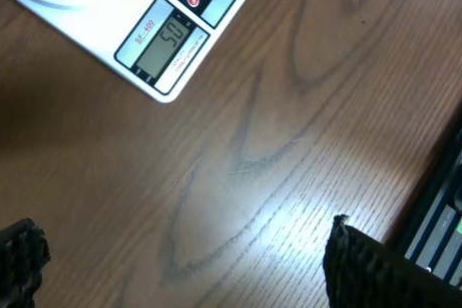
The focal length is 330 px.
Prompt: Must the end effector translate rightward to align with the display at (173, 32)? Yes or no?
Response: No.

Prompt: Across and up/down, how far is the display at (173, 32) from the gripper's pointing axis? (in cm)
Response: Left 1.3 cm, then up 2.3 cm.

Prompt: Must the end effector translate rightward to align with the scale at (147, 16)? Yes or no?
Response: No.

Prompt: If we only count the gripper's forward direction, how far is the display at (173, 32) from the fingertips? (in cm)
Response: 21.4 cm.

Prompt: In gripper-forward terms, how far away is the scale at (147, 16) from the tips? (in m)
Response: 0.214 m.

